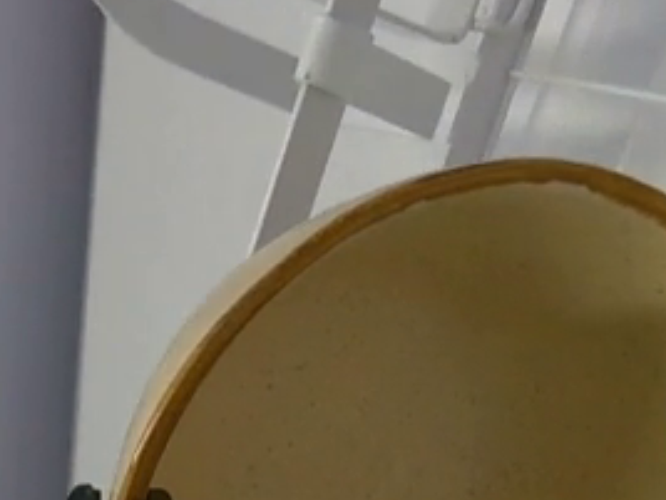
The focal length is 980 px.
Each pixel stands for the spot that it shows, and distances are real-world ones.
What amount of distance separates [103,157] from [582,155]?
27.0 cm

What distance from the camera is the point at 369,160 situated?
1.193 feet

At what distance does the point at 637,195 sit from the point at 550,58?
0.179m

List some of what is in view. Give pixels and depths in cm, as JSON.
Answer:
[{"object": "tan bowl", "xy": [490, 461], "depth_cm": 16.3}]

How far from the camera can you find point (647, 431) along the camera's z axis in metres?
0.167

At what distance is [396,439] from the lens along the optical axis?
6.14 inches

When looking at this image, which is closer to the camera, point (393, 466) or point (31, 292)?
point (393, 466)

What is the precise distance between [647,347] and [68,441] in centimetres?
41.7

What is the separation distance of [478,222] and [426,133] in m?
0.124

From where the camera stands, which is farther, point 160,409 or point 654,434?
point 654,434

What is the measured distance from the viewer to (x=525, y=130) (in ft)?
1.053

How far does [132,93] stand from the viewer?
487mm

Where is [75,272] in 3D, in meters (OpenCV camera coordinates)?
(-0.144, 0.012, 0.539)

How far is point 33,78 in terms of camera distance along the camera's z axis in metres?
0.538

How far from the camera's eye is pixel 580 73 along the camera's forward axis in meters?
0.313

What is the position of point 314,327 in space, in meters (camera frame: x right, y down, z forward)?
(-0.003, 0.012, 0.148)

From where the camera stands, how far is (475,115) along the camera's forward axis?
0.278m

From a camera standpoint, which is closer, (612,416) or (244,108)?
(612,416)
